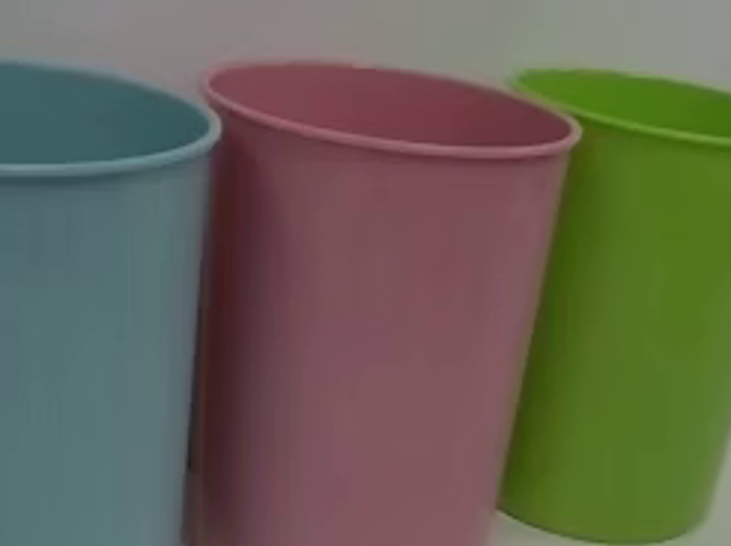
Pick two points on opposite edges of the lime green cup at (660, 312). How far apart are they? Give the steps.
Actual size: about 26.5 cm
Edges: (654, 543), (667, 77)
Size in pixels = sqrt((667 - 654)^2 + (543 - 77)^2) = 466 px
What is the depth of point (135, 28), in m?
0.533
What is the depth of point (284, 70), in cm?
56.5
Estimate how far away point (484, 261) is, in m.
0.480
